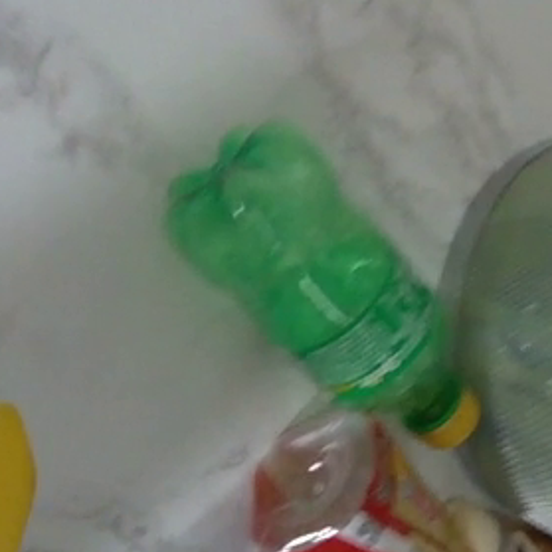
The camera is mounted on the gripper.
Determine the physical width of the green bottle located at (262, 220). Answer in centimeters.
5.4 centimeters
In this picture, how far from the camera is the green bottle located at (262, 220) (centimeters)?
26.2 centimeters
